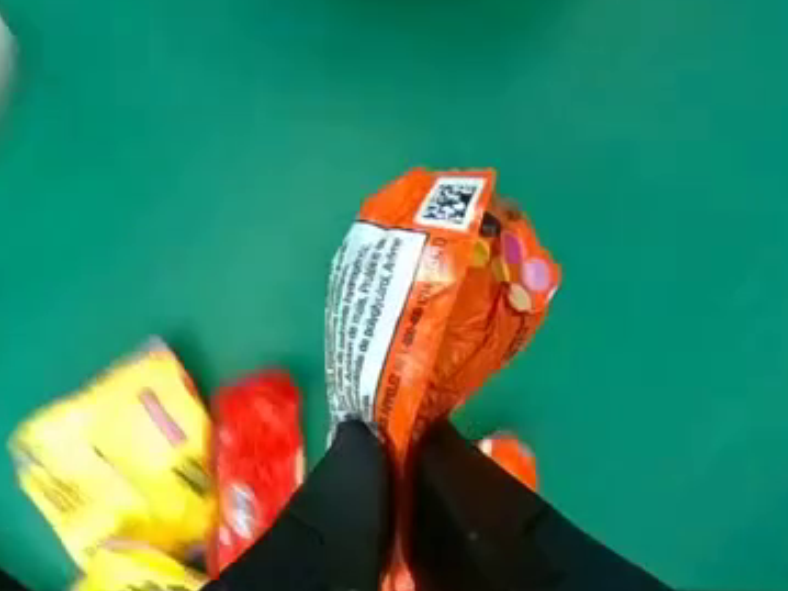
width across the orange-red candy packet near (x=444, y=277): 4.0 cm
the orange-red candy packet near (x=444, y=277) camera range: 10.1 cm
